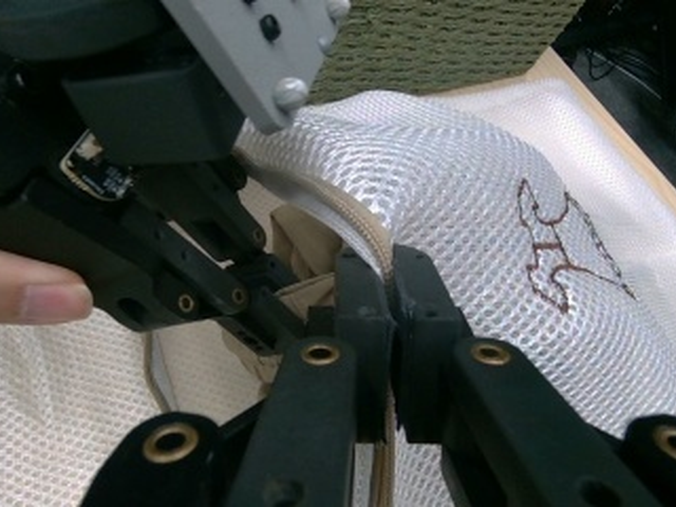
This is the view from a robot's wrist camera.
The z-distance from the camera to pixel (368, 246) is 5in.
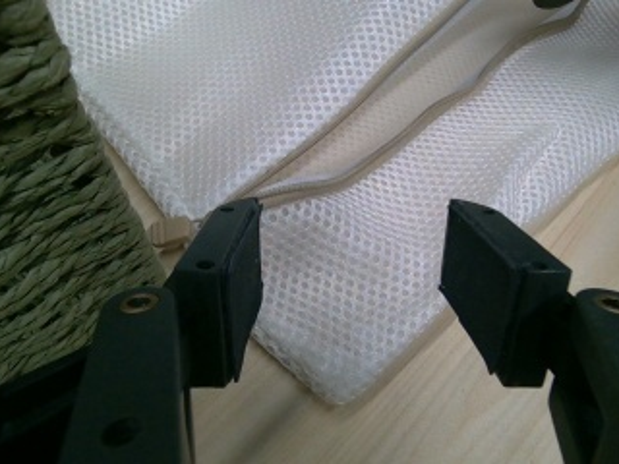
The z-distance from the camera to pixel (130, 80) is 8in.
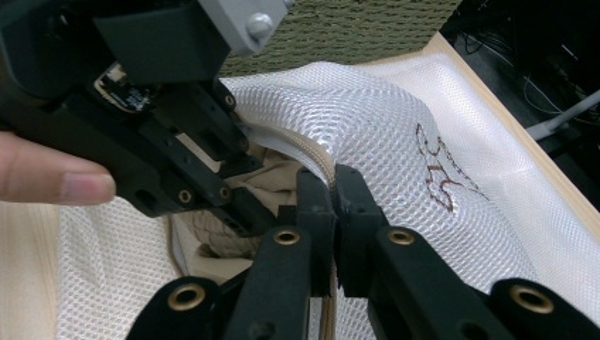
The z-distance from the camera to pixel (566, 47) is 62in.
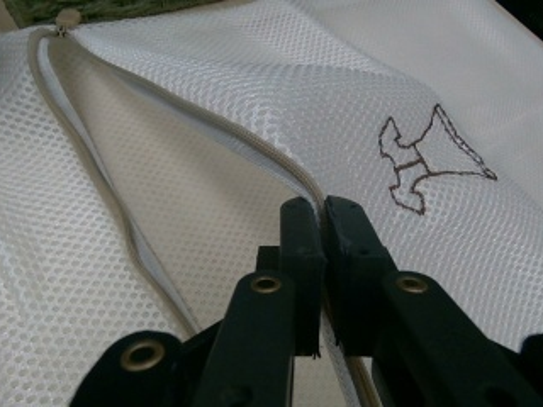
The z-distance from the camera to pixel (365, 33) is 12in.
